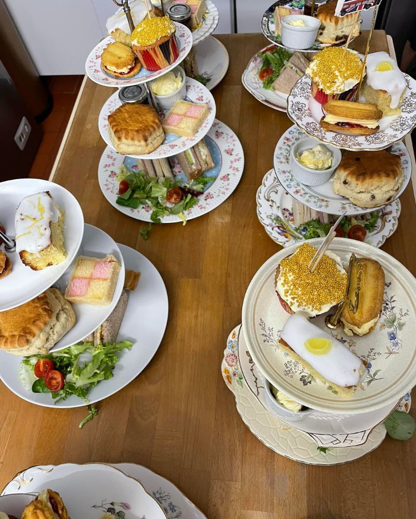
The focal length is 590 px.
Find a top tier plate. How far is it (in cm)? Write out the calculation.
Location: (143, 73)
Endpoints: (87, 74), (191, 46)
Size in the image = √((191 − 87)² + (74 − 46)²) = 108 px
Actual size ≈ 15.2 cm
Distance = focal length × actual size ÷ size in the image = 590 × 15.2 ÷ 108 = 83.0 cm
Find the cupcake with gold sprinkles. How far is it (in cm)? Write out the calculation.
Location: (310, 283)
Endpoints: (275, 286), (346, 278)
Size in the image = √((346 − 275)² + (286 − 278)²) = 71 px
Actual size ≈ 7.5 cm
Distance = focal length × actual size ÷ size in the image = 590 × 7.5 ÷ 71 = 62.3 cm
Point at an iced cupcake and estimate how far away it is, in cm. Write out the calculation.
Location: (334, 74)
Endpoints: (317, 101), (350, 50)
Size in the image = √((350 − 317)² + (101 − 50)²) = 61 px
Actual size ≈ 7.4 cm
Distance = focal length × actual size ÷ size in the image = 590 × 7.4 ÷ 61 = 71.6 cm
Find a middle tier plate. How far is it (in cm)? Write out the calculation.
Location: (170, 138)
Endpoints: (100, 132), (215, 114)
Size in the image = √((215 − 100)² + (132 − 114)²) = 116 px
Actual size ≈ 17.5 cm
Distance = focal length × actual size ÷ size in the image = 590 × 17.5 ÷ 116 = 89.0 cm
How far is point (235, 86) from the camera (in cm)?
113.0
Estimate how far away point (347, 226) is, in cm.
87.5
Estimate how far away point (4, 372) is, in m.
0.800
